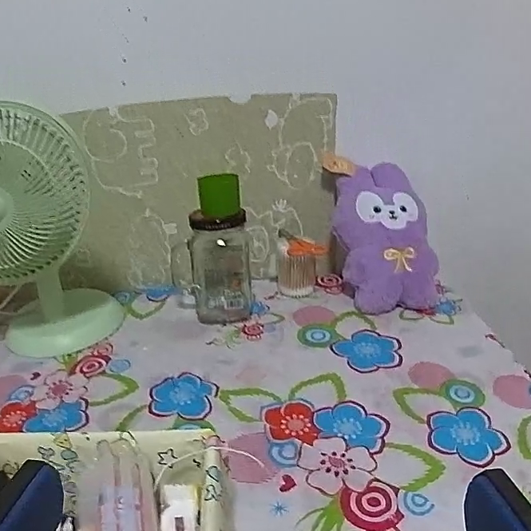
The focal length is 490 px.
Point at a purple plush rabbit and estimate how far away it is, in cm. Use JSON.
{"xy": [382, 227], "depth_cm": 63.9}
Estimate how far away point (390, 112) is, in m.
0.674
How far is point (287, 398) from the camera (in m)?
0.501
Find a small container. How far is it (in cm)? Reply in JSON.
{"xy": [213, 263], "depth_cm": 61.0}
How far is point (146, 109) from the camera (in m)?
0.641
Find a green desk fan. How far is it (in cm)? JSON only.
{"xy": [0, 191], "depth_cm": 44.5}
